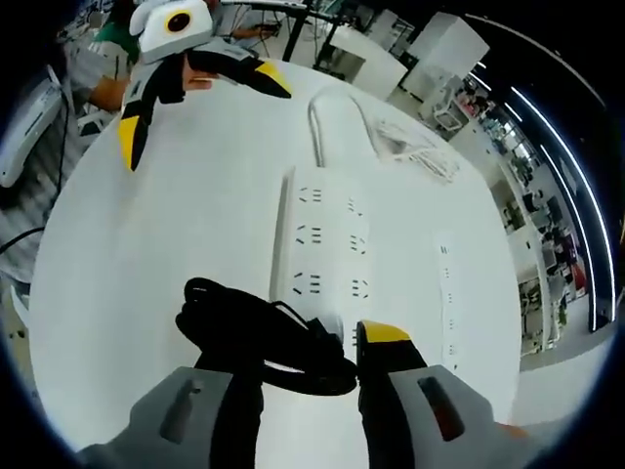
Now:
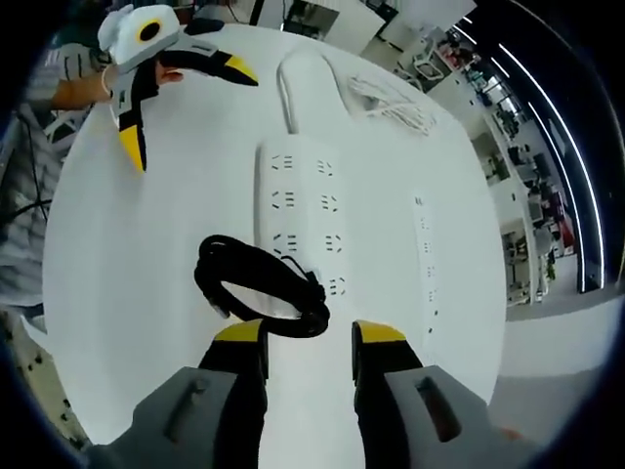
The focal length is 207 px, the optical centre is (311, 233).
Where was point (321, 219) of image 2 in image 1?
[348, 260]
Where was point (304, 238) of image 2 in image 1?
[328, 280]
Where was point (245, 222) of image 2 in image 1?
[264, 255]
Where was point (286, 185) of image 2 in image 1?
[314, 219]
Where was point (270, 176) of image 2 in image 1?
[297, 208]
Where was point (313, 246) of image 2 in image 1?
[338, 290]
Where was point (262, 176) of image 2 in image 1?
[287, 207]
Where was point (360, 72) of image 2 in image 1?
[387, 116]
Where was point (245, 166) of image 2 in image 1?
[270, 195]
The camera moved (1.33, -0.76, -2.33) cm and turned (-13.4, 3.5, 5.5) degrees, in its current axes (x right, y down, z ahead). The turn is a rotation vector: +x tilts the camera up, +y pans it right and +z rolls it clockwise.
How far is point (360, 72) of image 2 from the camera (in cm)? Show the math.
In image 1: (387, 116)
Lens distortion: too large to triangulate
Depth: about 39.9 cm
